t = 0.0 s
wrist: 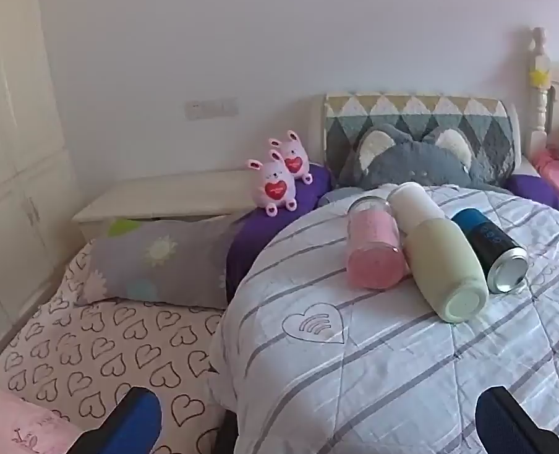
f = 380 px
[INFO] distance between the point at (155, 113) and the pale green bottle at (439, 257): 63.9 inches.
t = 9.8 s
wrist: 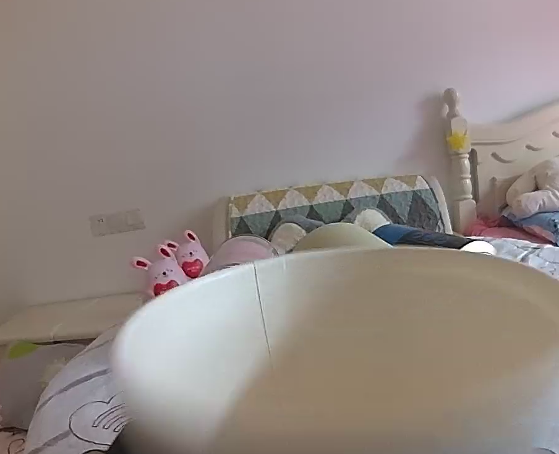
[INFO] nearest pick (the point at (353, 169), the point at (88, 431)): The point at (88, 431).
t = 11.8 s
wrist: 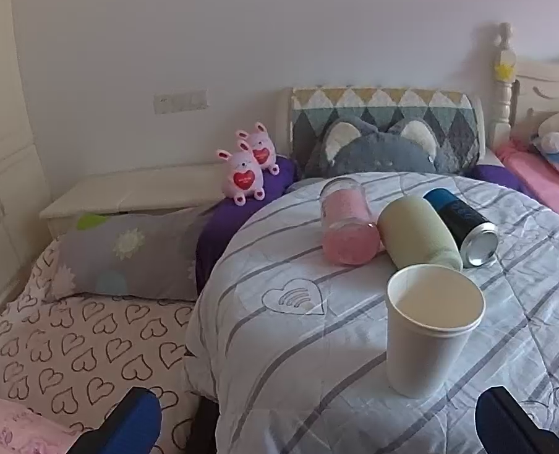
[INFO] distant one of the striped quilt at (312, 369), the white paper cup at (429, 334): The striped quilt.
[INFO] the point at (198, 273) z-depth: 35.8 inches.
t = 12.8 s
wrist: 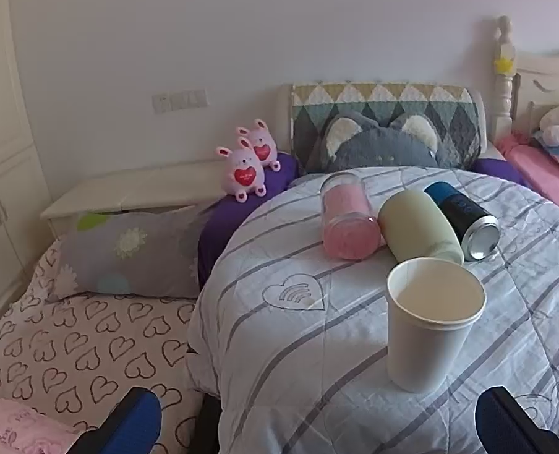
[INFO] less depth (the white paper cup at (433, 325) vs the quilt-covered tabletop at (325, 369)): The white paper cup.
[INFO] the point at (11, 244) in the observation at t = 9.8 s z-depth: 60.0 inches.
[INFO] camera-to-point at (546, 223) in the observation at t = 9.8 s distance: 37.3 inches.
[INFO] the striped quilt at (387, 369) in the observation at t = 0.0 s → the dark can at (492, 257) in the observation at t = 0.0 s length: 7.1 inches.
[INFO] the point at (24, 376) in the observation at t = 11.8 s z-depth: 34.6 inches.
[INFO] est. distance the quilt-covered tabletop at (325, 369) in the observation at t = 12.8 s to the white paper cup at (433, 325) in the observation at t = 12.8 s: 4.8 inches.
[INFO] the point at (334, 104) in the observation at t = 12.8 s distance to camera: 50.3 inches.
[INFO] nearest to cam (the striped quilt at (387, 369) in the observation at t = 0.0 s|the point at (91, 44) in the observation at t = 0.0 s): The striped quilt at (387, 369) in the observation at t = 0.0 s.
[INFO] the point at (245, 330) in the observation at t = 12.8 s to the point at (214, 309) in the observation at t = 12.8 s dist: 3.1 inches.
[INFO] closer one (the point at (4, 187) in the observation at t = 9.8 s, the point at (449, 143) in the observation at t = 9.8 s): The point at (449, 143) in the observation at t = 9.8 s.
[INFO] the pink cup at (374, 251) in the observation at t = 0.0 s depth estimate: 16.2 inches.
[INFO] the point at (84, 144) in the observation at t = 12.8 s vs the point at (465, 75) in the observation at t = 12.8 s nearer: The point at (465, 75) in the observation at t = 12.8 s.
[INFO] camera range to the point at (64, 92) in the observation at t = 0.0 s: 68.6 inches.
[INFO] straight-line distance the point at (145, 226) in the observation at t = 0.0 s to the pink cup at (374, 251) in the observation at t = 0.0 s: 43.9 inches.
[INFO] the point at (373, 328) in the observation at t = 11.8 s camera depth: 13.8 inches.
